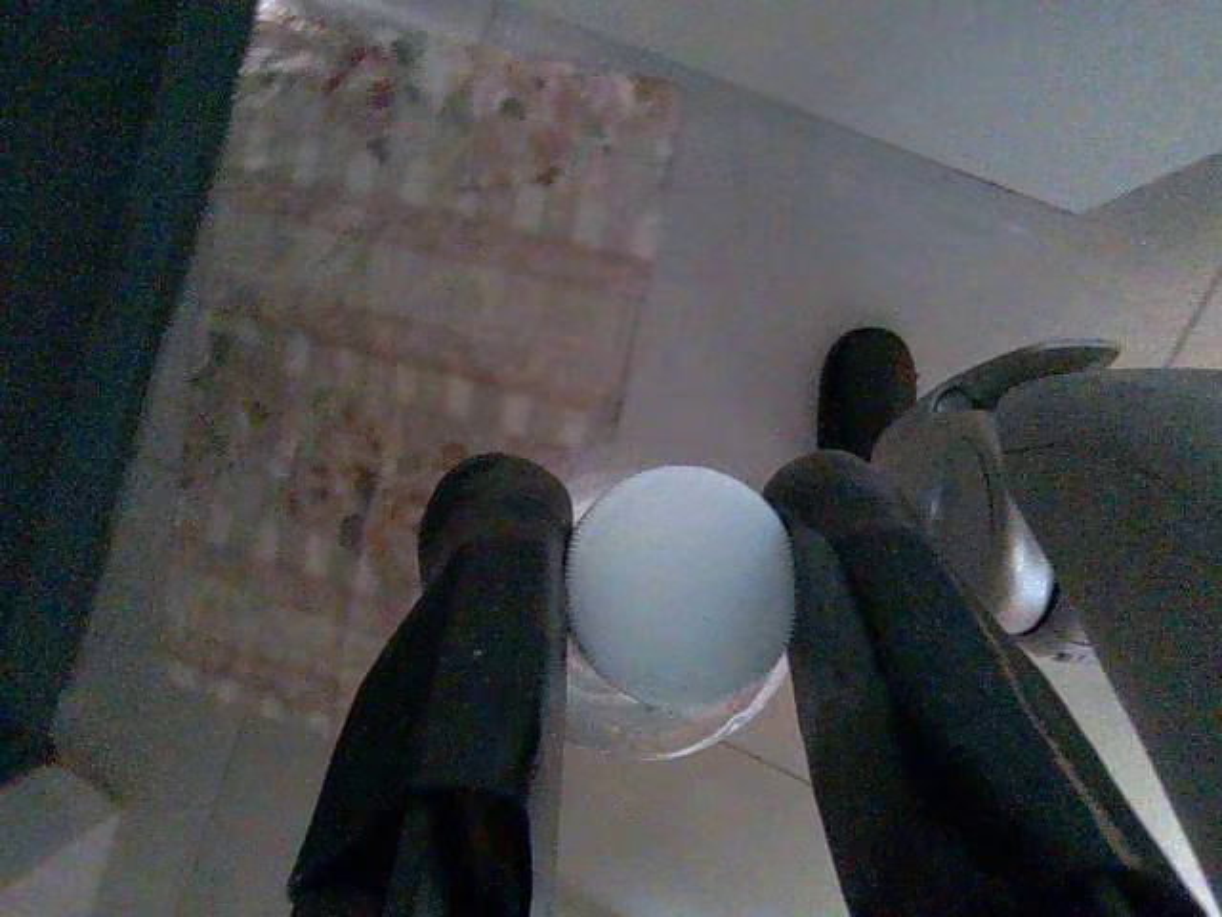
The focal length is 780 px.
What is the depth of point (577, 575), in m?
0.088
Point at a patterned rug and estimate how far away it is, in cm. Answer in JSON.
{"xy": [426, 249], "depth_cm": 66.9}
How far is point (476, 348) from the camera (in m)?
0.674
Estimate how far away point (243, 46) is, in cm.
66.2
